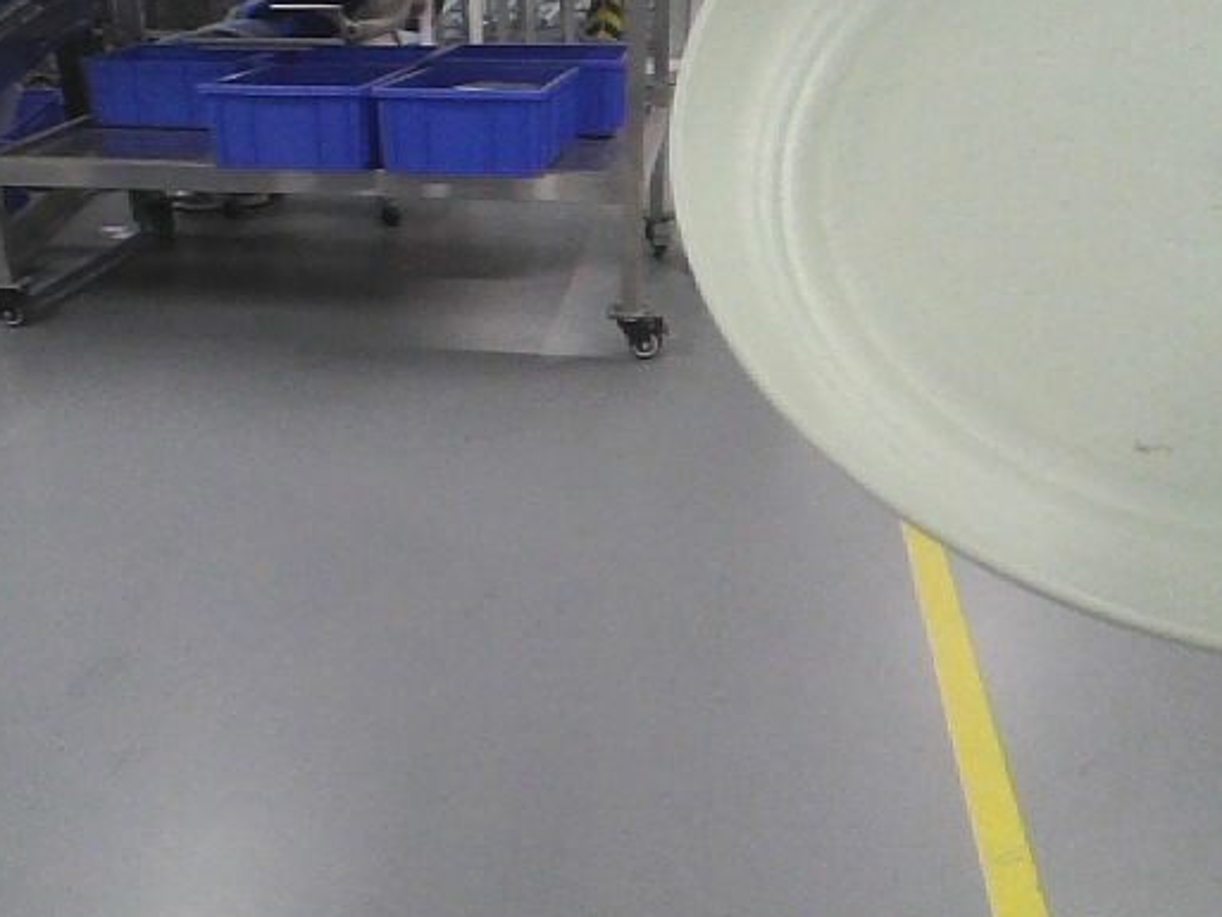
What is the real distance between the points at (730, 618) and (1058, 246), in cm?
141.8
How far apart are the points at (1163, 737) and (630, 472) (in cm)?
93.0
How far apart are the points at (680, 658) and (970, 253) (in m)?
1.351
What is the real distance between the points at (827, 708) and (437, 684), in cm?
49.5
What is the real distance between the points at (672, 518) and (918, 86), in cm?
164.5
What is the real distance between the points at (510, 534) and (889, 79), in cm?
163.7
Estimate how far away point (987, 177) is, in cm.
25.6
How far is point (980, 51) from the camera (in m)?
0.274
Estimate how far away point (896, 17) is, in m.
0.285
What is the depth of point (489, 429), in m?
2.169
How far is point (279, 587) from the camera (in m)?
1.712
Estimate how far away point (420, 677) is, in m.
1.532
